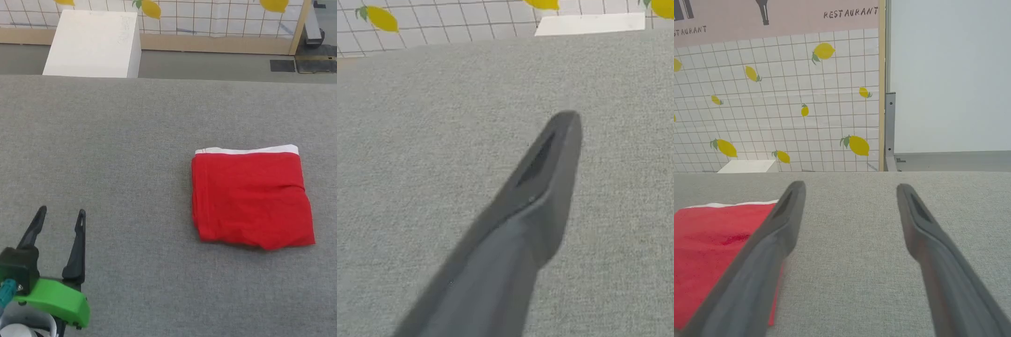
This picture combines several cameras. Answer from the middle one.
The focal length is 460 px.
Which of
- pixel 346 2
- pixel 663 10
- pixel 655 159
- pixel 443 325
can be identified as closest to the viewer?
pixel 443 325

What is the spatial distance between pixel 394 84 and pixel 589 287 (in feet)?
0.912

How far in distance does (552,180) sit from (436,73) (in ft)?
1.166

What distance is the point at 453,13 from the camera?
0.997m

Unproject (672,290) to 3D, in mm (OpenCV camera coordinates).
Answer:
(76, 58, 211)

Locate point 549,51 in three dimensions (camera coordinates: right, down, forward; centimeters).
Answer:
(3.6, -10.5, 40.9)

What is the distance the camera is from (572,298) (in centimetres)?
22.7

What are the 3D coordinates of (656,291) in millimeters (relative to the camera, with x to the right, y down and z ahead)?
(69, 59, 213)

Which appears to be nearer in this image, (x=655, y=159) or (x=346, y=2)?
(x=655, y=159)

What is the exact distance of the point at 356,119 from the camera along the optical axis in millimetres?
400

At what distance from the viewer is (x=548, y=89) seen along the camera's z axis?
0.357m

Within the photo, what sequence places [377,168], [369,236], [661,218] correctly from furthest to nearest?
[377,168], [369,236], [661,218]

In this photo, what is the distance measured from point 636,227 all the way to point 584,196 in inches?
1.51

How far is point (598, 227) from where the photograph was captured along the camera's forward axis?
0.814 feet

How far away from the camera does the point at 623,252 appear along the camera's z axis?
23.3cm

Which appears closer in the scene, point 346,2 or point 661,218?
point 661,218

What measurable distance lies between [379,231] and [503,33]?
759 millimetres

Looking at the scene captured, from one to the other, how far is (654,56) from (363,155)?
22.9 cm

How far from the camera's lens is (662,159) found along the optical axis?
26.7 cm

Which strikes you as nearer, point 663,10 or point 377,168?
point 377,168

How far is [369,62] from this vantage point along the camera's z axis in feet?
1.605

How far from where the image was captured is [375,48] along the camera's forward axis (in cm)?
110.0

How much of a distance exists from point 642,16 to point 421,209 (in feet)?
2.402
